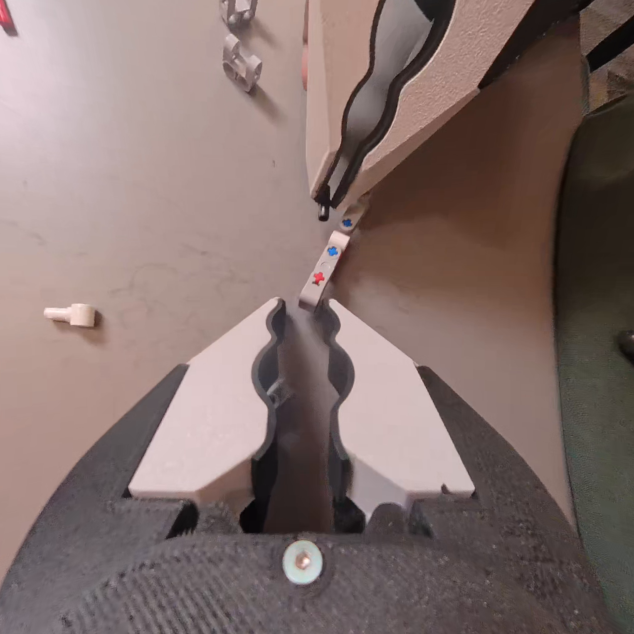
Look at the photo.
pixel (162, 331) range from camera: 14 centimeters
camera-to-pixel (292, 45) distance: 18 centimeters
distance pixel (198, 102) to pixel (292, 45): 6 centimeters
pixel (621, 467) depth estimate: 18 centimeters
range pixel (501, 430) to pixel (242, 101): 22 centimeters
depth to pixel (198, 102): 16 centimeters
